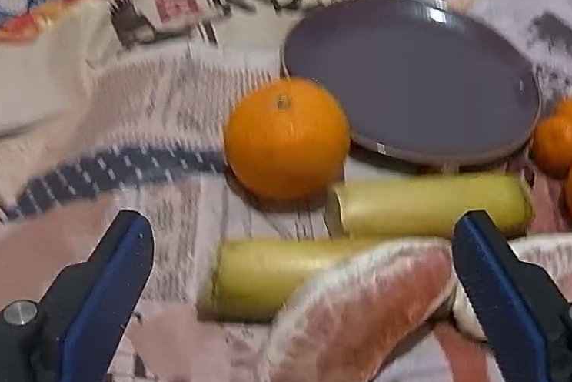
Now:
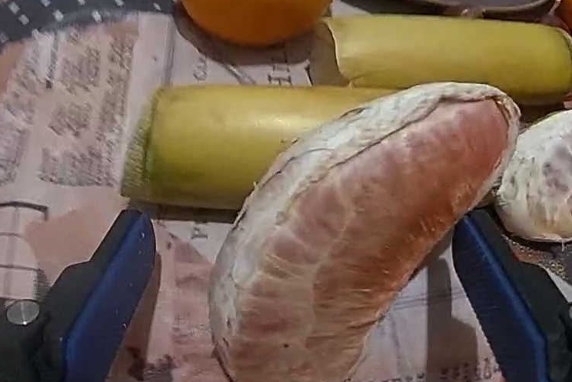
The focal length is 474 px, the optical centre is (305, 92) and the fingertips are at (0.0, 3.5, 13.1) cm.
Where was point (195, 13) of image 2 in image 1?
[242, 177]
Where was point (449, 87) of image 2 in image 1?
[406, 244]
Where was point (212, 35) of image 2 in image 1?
[255, 193]
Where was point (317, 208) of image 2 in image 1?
[318, 318]
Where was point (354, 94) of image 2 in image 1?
[351, 244]
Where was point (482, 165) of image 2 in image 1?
[428, 293]
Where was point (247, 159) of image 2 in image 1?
[279, 288]
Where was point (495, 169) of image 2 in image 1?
[440, 295]
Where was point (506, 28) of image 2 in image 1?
[474, 183]
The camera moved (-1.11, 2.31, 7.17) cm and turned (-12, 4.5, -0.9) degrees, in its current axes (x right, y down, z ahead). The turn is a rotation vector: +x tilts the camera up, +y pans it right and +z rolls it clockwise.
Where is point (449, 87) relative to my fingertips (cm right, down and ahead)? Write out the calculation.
Match in image 1: (406, 244)
Lens distortion: small
With the camera's turn undone = (406, 244) rotated by (12, -4.5, 0.9) degrees = (363, 140)
Disparity in x = 363 - 449 = -86 px
Pixels from centre = 363 - 305 = 58 px
Depth = (focal length · move right - pixels from centre · move ahead) / disparity = (474 · (-1.11) - 58 · 7.17) / (-86) = (-526.14 - 415.86) / (-86) = -942 / (-86) = 11.0 cm
Right of the camera = (x - centre x) · depth / focal length = (449 - 305) · 11.0 / 474 = 3.3 cm
Down from the camera = (y - centre y) · depth / focal length = (87 - 92) · 11.0 / 474 = -0.1 cm
Offset = (right, down, depth) - fingertips = (3.3, -0.1, 11.0) - (0.0, 3.5, 13.1) = (3.3, -3.6, -2.1) cm
Between the fingers? no
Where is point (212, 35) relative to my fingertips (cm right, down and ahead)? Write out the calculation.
Match in image 1: (255, 193)
Lens distortion: small
With the camera's turn undone = (255, 193) rotated by (12, -4.5, 0.9) degrees = (218, 92)
Disparity in y = 92 - 35 = 57 px
Pixels from centre = 92 - 92 = 0 px
Depth = (focal length · move down - pixels from centre · move ahead) / disparity = (474 · 2.31 - 0 · 7.17) / 57 = (1094.94 - 0) / 57 = 1094.94 / 57 = 19.2 cm
Right of the camera = (x - centre x) · depth / focal length = (212 - 305) · 19.2 / 474 = -3.8 cm
Down from the camera = (y - centre y) · depth / focal length = (35 - 92) · 19.2 / 474 = -2.3 cm
Offset = (right, down, depth) - fingertips = (-3.8, -2.3, 19.2) - (0.0, 3.5, 13.1) = (-3.8, -5.8, 6.1) cm
Between the fingers? no
